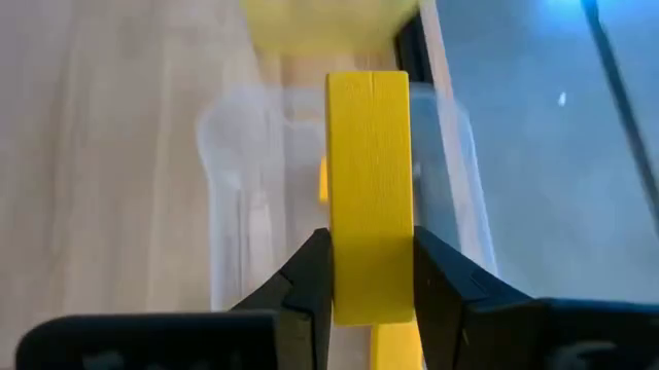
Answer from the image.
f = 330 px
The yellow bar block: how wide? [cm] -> It's about 2.3 centimetres across.
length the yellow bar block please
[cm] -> Looks like 7.1 centimetres.
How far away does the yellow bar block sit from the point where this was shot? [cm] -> 9.6 centimetres, roughly.
